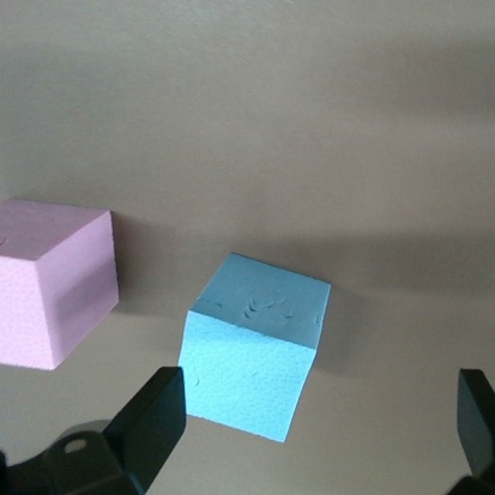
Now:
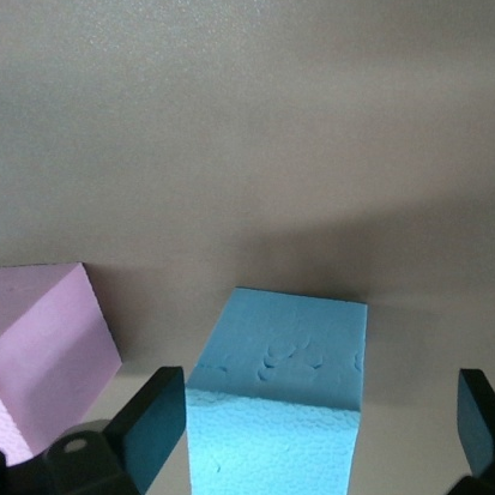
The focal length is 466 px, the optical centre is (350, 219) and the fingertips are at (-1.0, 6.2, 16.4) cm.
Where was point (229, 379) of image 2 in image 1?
[222, 312]
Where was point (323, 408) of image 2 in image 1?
[289, 342]
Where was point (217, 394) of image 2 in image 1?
[213, 320]
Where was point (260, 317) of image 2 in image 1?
[248, 276]
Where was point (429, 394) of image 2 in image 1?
[367, 368]
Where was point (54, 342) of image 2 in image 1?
[81, 266]
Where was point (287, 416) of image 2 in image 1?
[262, 345]
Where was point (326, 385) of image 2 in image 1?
[293, 330]
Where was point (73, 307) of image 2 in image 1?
[97, 243]
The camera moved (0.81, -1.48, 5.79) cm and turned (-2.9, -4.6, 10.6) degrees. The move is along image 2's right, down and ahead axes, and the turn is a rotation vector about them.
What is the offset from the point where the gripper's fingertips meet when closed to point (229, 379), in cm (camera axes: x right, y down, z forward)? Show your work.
Match in image 1: (222, 312)
Lens distortion: small
With the camera's turn undone = (222, 312) rotated by (2.9, 4.6, -10.6) degrees = (279, 304)
Disparity in y = 304 − 379 = -75 px
Pixels from centre = 304 − 219 = 85 px
Depth = (focal length × move down − pixels from centre × move ahead) / disparity = (466 × (-1.48) − 85 × 5.79) / (-75) = (-689.68 − 492.15) / (-75) = -1181.83 / (-75) = 15.8 cm
Right of the camera = (x − centre x) × depth / focal length = (229 − 350) × 15.8 / 466 = -4.1 cm
Down from the camera = (y − centre y) × depth / focal length = (379 − 219) × 15.8 / 466 = 5.4 cm
From the fingertips = (right, down, depth) − fingertips = (-4.1, 5.4, 15.8) − (-1.0, 6.2, 16.4) = (-3.1, -0.8, -0.6) cm
Between the fingers? maybe
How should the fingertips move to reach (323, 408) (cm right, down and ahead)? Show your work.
Match in image 1: (289, 342)
Lens distortion: small
With the camera's turn undone = (289, 342) rotated by (2.9, 4.6, -10.6) degrees = (348, 322)
Disparity in y = 322 − 408 = -86 px
Pixels from centre = 322 − 219 = 103 px
Depth = (focal length × move down − pixels from centre × move ahead) / disparity = (466 × (-1.48) − 103 × 5.79) / (-86) = (-689.68 − 596.37) / (-86) = -1286.05 / (-86) = 15.0 cm
Right of the camera = (x − centre x) × depth / focal length = (323 − 350) × 15.0 / 466 = -0.9 cm
Down from the camera = (y − centre y) × depth / focal length = (408 − 219) × 15.0 / 466 = 6.1 cm
From the fingertips = (right, down, depth) − fingertips = (-0.9, 6.1, 15.0) − (-1.0, 6.2, 16.4) = (0.1, -0.1, -1.4) cm
Between the fingers? yes
